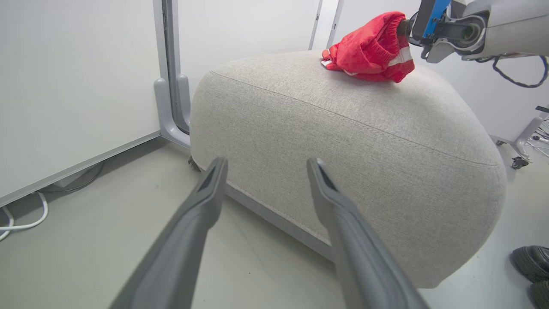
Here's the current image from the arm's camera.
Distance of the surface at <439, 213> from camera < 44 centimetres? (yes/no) Yes
